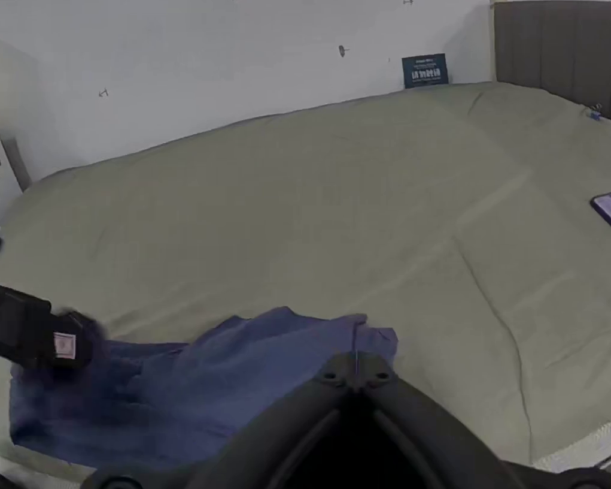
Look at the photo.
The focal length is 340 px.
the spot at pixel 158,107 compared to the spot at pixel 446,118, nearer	spot at pixel 446,118
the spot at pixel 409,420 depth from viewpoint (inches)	2.8
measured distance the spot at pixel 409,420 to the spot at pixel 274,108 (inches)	50.5
